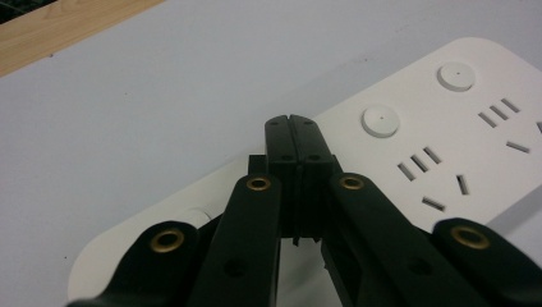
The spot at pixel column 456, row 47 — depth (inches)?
I'd say 5.2 inches.
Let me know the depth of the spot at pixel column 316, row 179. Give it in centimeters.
It's roughly 8.1 centimeters from the lens.
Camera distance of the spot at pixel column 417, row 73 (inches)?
It's roughly 5.0 inches from the lens.
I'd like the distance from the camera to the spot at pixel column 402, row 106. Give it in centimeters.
About 11.9 centimeters from the camera.
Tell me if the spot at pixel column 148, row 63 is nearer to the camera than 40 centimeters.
Yes
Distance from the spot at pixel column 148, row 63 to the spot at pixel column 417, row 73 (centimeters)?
~16.2 centimeters
